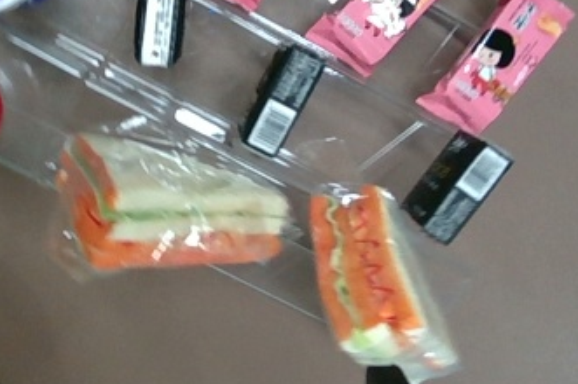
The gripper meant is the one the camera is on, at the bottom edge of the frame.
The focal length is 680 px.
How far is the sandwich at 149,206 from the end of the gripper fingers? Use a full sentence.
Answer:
Measured from the fingertips, the sandwich at 149,206 is 188 millimetres away.
